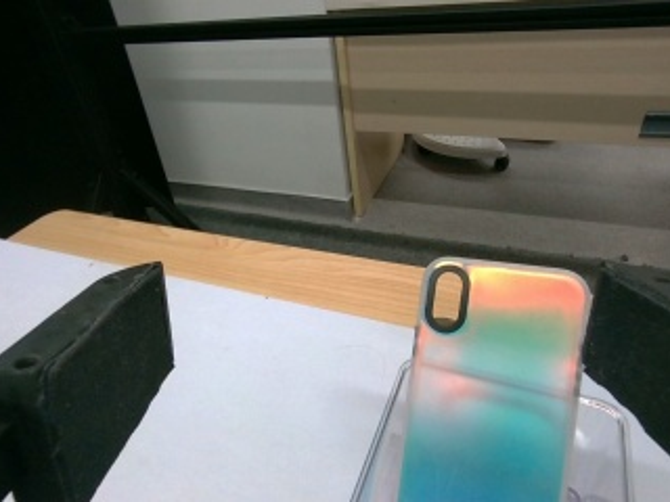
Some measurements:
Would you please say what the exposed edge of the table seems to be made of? It seems to be made of light-coloured wood or a wood-look laminate.
What is the depth value of the iridescent phone case located at x=495, y=390 in inches? A rough figure will do. Leave out the unit. 8
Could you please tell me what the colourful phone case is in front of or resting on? The colourful phone case is on top of a clear, transparent case-like object.
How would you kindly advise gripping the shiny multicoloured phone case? Gently, by its side edges.
